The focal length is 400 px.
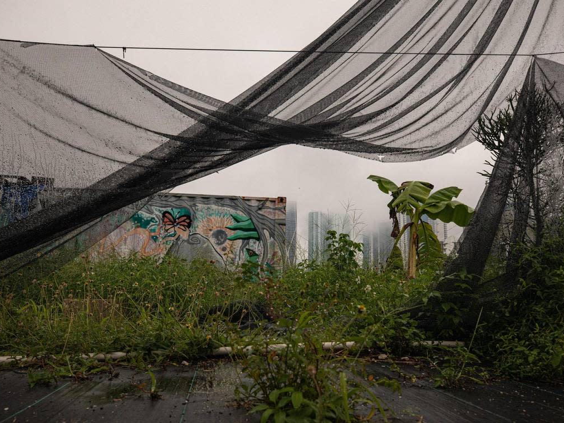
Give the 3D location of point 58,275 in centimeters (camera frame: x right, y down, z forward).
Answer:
(-240, 68, 420)

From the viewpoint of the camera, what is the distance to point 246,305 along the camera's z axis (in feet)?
12.4

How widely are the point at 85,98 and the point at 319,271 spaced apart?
2.95 meters

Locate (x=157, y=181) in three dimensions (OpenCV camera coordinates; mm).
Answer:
(-745, -179, 2361)

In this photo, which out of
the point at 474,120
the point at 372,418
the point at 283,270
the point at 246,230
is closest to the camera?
the point at 372,418

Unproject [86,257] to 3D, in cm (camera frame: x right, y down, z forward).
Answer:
(-158, 37, 316)

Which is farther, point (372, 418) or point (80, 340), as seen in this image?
point (80, 340)

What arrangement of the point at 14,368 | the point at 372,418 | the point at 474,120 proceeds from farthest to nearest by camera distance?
the point at 474,120
the point at 14,368
the point at 372,418

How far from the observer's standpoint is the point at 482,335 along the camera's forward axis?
256cm

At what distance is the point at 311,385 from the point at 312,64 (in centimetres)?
172

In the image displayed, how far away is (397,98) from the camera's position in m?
2.49

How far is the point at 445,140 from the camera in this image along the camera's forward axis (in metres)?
2.73

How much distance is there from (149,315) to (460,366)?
7.62 ft

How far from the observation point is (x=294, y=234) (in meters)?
5.51

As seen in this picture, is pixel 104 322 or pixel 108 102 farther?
pixel 104 322

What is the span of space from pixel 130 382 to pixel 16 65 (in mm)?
1906

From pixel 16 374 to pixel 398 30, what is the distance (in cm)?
287

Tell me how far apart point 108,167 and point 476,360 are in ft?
8.31

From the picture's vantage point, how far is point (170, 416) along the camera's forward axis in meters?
1.49

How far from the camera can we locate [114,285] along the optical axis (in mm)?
4216

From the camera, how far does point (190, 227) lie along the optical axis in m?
10.7

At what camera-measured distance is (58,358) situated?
2168 mm

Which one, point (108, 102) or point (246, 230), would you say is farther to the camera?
point (246, 230)
